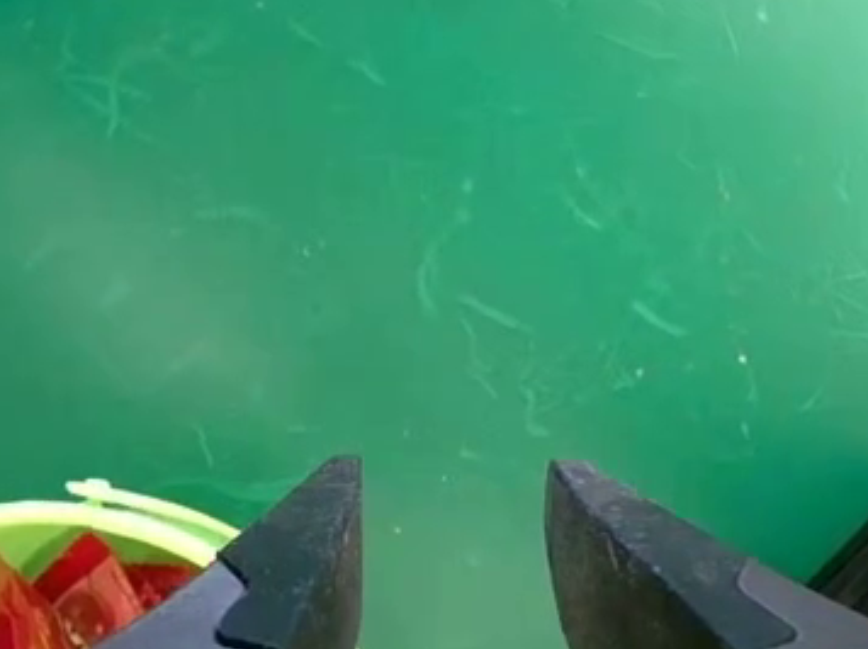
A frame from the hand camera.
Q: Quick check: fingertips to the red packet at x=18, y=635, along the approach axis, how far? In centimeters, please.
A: The red packet at x=18, y=635 is 7.5 cm ahead.
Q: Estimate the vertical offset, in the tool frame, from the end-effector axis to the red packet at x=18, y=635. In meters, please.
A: Move the gripper 0.085 m down.
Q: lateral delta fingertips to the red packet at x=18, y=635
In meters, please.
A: Around 0.112 m left.
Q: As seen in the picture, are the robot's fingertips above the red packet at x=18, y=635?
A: Yes.
